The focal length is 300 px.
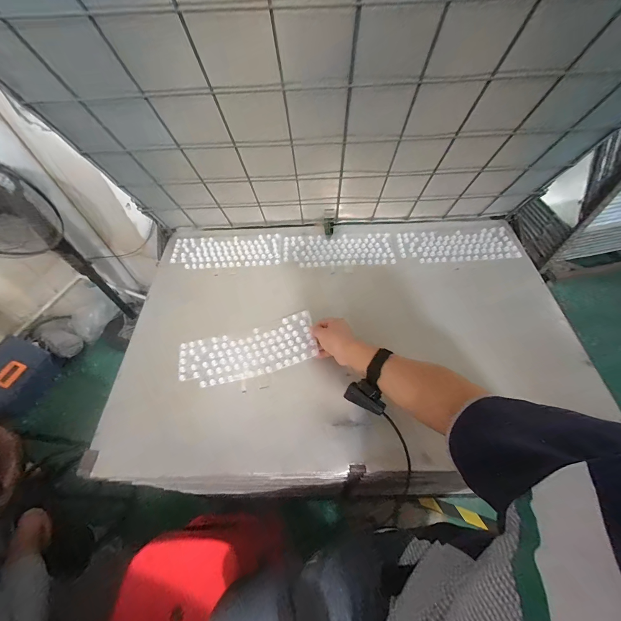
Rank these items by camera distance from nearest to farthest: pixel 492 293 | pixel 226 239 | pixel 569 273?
pixel 492 293 → pixel 226 239 → pixel 569 273

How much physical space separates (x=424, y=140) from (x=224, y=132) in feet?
1.158

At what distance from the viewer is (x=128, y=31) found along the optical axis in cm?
34.4

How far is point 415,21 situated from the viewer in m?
0.347

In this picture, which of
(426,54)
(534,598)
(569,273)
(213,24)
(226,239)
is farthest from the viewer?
(569,273)

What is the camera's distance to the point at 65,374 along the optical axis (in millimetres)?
1453

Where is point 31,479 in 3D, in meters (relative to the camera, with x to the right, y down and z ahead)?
(-0.927, 0.562, 0.985)

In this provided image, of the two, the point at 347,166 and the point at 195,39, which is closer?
the point at 195,39

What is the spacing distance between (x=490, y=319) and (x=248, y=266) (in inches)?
23.45

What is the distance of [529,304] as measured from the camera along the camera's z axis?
0.643 m

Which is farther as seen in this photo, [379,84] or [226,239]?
[226,239]

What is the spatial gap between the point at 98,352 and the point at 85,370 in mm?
101

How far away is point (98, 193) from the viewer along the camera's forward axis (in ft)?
3.907

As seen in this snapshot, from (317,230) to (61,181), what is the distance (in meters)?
1.113

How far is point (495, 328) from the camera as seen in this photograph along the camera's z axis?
656 millimetres

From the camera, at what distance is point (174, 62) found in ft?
1.251

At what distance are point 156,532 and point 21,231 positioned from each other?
1.175m

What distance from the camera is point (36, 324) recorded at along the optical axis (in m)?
1.462

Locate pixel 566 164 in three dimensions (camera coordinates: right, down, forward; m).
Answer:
(0.505, -0.288, 0.586)

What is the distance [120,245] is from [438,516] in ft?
5.046

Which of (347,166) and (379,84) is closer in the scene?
(379,84)

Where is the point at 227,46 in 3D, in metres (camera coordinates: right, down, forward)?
(-0.102, -0.322, 0.362)

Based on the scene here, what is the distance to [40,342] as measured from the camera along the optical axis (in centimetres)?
139.2
